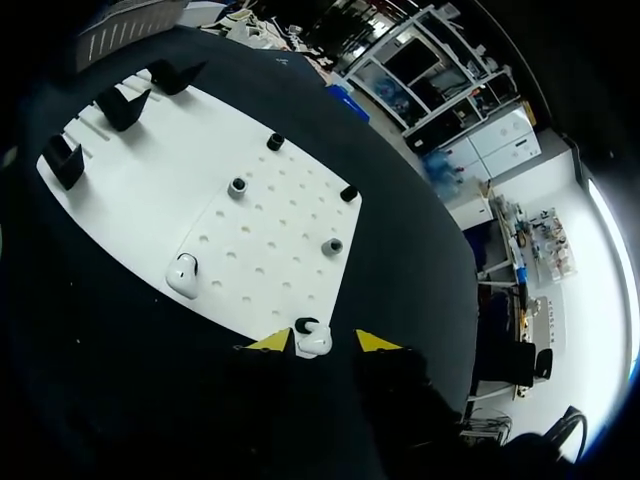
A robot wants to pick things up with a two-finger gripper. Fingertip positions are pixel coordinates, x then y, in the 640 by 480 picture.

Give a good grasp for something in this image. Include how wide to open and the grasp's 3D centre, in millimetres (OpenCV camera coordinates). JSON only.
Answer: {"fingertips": [[284, 313], [318, 356]], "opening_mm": 36, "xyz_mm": [-14, 52, 121]}

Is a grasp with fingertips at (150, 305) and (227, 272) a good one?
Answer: Yes

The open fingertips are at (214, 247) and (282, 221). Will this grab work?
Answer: No

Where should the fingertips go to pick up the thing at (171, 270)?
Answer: [[154, 284], [216, 281]]

